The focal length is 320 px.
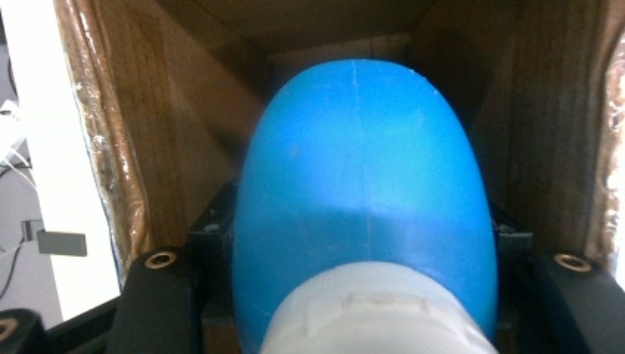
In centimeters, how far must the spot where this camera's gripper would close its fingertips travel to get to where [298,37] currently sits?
10.1

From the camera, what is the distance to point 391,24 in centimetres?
16.7

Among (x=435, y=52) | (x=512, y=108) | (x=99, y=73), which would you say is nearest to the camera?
(x=99, y=73)

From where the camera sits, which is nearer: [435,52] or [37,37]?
[435,52]

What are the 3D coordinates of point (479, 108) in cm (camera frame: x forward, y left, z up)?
(10.6, -5.6, 2.3)

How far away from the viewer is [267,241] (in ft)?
0.24

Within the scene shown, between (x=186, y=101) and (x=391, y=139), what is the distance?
6.4cm

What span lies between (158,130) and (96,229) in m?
0.25

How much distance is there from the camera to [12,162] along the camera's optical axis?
38.00 inches

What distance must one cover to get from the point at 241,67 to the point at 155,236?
4.14 inches

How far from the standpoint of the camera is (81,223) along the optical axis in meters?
0.27

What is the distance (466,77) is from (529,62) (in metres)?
0.04

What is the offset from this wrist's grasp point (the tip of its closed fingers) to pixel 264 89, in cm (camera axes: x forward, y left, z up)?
(7.8, 3.8, 6.0)

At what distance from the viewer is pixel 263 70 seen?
189mm

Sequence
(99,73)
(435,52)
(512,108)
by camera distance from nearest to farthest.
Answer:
1. (99,73)
2. (512,108)
3. (435,52)

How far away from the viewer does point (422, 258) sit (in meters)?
0.07

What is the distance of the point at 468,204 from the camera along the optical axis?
74 millimetres

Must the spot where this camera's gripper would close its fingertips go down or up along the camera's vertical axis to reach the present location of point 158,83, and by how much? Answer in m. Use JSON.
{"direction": "up", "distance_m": 0.032}

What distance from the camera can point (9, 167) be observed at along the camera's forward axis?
967mm

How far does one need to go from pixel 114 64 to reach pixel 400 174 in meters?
0.07

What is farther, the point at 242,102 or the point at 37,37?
the point at 37,37

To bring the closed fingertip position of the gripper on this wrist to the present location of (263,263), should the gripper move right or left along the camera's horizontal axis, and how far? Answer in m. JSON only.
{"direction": "left", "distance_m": 0.021}

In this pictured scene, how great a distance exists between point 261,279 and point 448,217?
0.04 metres

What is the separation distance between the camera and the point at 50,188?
27.0 cm

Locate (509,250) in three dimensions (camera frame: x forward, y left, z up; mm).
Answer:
(76, -47, -17)

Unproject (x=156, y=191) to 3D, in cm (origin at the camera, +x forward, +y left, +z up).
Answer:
(7.9, 3.9, -0.3)

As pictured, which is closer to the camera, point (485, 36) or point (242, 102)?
point (485, 36)
